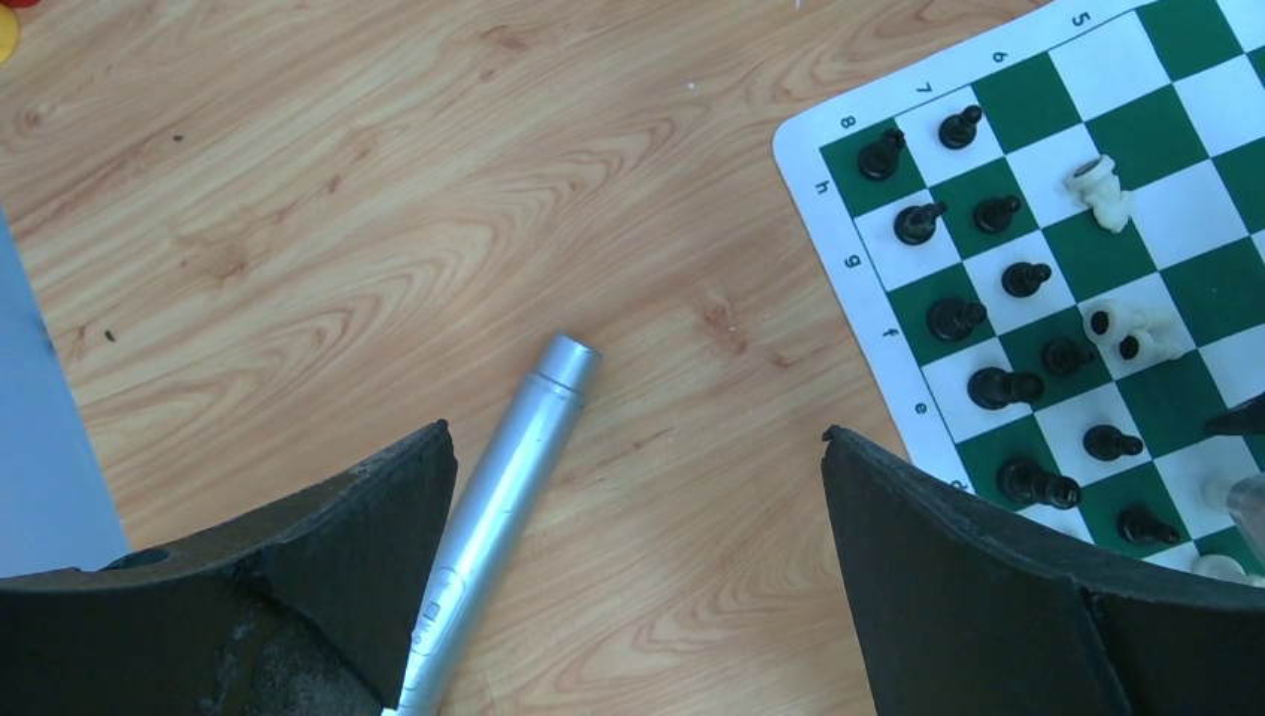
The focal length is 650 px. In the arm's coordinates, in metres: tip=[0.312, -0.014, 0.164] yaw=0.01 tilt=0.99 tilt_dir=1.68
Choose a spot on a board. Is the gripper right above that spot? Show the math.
Board: at (1122, 78)
Going straight down, the gripper lands at: (687, 433)
Gap right in the image ≈ 0.195 m
Gap up in the image ≈ 0.161 m
Image right, in the arm's axes = (cos(yaw), sin(yaw)) = (cos(0.01), sin(0.01)) = (1.000, 0.010)
Image up, in the arm's axes = (-sin(yaw), cos(yaw)) = (-0.010, 1.000)
Move = gap right * image right + gap up * image up = 0.195 * (1.000, 0.010) + 0.161 * (-0.010, 1.000) = (0.193, 0.163) m
Goal = tip + move = (0.312, -0.014) + (0.193, 0.163) = (0.505, 0.149) m
Distance to move = sqrt(0.193^2 + 0.163^2) = 0.253 m
Lined up (within 0.02 m)? 0.253 >= 0.02, so no
